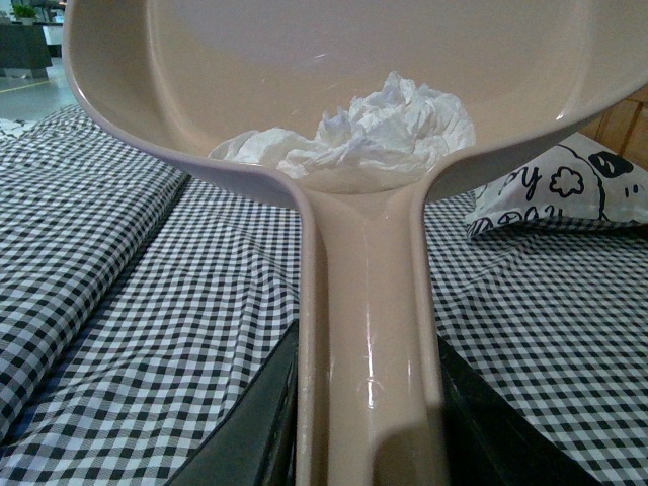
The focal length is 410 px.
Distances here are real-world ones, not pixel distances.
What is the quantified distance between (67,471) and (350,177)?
40.9cm

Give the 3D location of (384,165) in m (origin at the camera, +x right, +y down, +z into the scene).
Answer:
(0.019, -0.026, 0.128)

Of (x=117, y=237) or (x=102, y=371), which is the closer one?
(x=102, y=371)

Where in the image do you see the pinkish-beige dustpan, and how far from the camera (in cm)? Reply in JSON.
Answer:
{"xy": [203, 82], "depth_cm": 19.0}

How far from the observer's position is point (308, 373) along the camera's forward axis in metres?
0.074

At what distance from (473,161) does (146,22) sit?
0.594 feet

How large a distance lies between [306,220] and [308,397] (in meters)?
0.036

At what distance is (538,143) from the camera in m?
0.096

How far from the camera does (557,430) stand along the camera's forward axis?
1.460ft

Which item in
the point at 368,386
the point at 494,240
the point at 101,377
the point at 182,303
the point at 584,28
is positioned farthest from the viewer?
the point at 494,240

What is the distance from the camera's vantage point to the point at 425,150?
0.137 m

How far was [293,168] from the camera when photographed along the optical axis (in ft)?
0.451

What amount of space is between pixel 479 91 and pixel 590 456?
435 mm

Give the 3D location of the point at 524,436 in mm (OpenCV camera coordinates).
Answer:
(33, 30, 65)

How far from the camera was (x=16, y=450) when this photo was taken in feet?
1.238

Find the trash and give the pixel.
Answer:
(375, 126)

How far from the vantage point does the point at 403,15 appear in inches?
7.11

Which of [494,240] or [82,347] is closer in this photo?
[82,347]

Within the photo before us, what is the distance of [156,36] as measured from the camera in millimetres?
194
